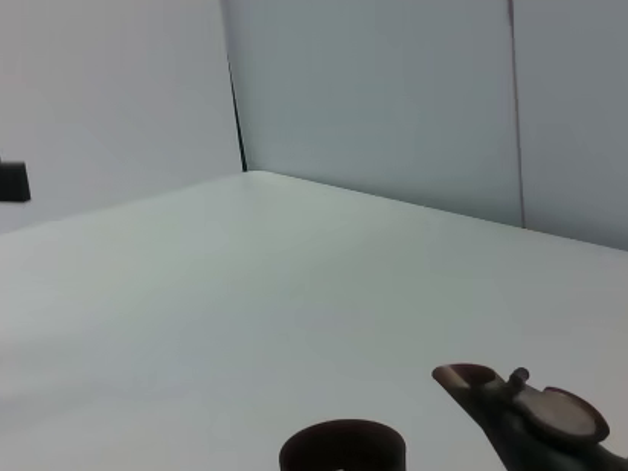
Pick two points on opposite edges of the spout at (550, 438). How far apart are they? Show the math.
Actual span ~ 2.8 cm
Edges: (508, 470), (592, 408)
Span in pixels = sqrt((592 - 508)**2 + (470 - 408)**2) = 104 px
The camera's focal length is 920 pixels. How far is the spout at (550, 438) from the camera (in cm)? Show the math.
Depth = focal length * actual span / span in pixels = 920 * 2.8 / 104 = 24.8 cm
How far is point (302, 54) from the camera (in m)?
0.88
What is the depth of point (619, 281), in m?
0.58
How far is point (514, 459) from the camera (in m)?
0.26
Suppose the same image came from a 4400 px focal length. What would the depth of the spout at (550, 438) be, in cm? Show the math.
Depth = focal length * actual span / span in pixels = 4400 * 2.8 / 104 = 118.5 cm
